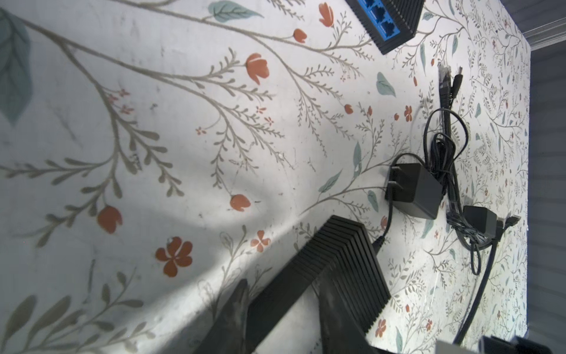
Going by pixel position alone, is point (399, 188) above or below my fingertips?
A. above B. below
A. above
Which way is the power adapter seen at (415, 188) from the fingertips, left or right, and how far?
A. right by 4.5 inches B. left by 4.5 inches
A. right by 4.5 inches
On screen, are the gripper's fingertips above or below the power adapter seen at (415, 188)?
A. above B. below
B. below
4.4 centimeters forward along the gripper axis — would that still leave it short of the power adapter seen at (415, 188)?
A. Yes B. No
A. Yes
